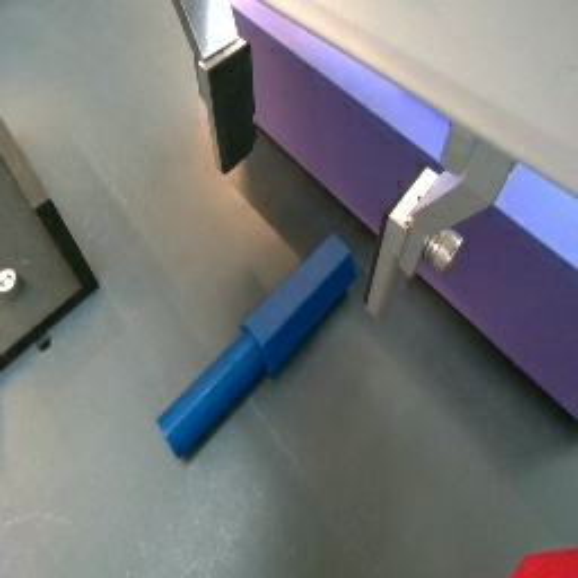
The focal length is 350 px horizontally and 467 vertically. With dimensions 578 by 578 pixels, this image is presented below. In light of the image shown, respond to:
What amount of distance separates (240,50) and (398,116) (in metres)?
0.071

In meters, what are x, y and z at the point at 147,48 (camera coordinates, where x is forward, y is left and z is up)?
(0.265, 0.102, 0.137)

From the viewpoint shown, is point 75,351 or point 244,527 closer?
point 244,527

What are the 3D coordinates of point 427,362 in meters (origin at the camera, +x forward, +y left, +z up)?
(0.163, -0.067, -0.026)

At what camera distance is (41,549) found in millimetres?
130

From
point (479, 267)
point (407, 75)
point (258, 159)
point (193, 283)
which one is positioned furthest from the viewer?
point (258, 159)

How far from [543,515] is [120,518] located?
16.4 cm

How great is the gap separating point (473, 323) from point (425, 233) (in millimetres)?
85

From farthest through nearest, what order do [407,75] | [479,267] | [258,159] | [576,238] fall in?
[258,159] > [479,267] > [576,238] > [407,75]

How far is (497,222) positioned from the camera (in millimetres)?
133

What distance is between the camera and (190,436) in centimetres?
13.5

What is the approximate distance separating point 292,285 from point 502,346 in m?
0.097

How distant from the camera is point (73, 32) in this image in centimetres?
27.2

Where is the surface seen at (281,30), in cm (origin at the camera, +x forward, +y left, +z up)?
(17.9, 0.1, 9.9)

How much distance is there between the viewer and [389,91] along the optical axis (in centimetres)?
15.9

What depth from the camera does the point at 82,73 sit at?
0.823ft

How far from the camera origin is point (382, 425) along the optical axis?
0.151 m

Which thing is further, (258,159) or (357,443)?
(258,159)

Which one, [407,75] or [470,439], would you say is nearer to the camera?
[407,75]

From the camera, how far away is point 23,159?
145mm

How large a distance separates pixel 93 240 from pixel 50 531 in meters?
0.107

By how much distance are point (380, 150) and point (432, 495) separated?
112mm

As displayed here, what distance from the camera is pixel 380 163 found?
163 mm
